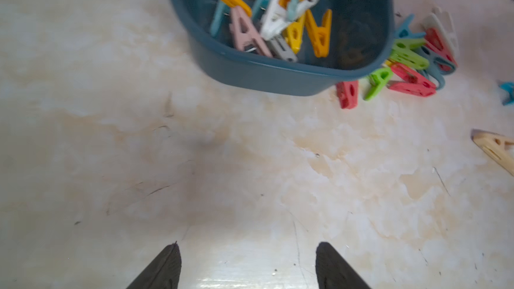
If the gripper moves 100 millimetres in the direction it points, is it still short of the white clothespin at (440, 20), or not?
Yes
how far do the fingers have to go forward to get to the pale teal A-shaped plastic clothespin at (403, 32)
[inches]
8.1 inches in the pointing direction.
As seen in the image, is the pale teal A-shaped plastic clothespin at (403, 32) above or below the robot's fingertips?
The pale teal A-shaped plastic clothespin at (403, 32) appears above the robot's fingertips in the image.
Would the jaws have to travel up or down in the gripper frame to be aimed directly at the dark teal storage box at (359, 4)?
For pointing at the dark teal storage box at (359, 4), the required vertical shift in the end effector's frame is up.
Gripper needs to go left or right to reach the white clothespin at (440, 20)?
For the white clothespin at (440, 20), it's right.
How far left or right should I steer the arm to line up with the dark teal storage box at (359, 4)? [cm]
Roughly 10.5 centimetres right for the dark teal storage box at (359, 4).
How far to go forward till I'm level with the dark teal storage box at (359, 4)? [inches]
About 5.9 inches.
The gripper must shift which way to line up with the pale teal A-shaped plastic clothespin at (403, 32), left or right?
The pale teal A-shaped plastic clothespin at (403, 32)? right.
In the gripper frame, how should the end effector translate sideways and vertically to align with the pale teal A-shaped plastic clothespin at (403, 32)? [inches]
Aligning the claw with the pale teal A-shaped plastic clothespin at (403, 32) in the end effector's frame takes 7.5 inches right and 3.8 inches up.
